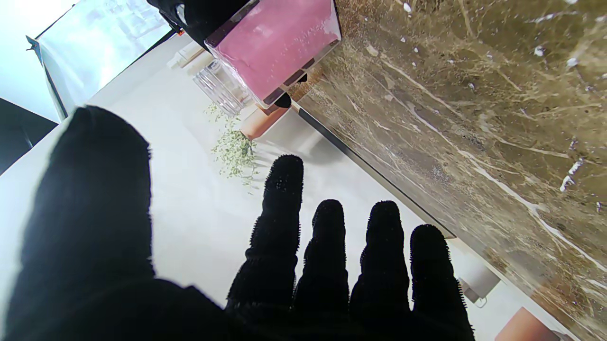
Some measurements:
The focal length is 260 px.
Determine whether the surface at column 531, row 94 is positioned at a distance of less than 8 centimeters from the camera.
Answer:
No
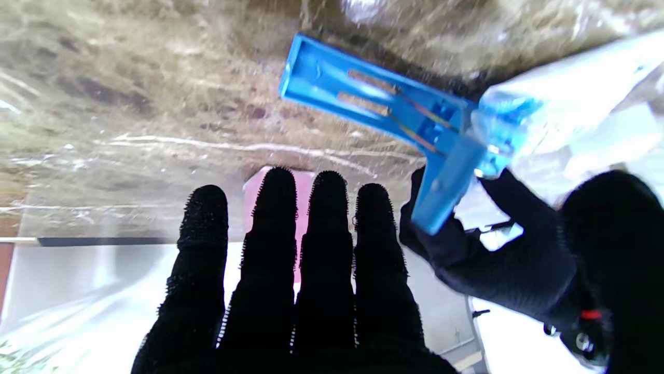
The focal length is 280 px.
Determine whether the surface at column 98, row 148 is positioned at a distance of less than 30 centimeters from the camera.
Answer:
Yes
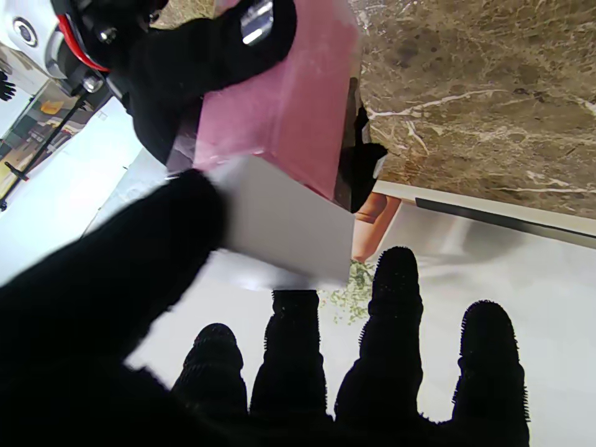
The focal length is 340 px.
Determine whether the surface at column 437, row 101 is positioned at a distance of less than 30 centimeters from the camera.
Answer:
No
